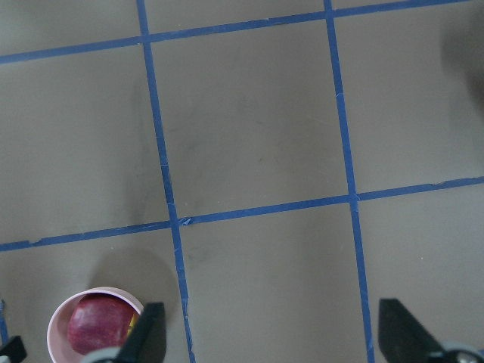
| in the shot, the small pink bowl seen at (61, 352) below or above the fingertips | Below. |
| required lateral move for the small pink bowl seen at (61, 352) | Left. |
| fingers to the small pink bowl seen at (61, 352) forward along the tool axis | 238 mm. |
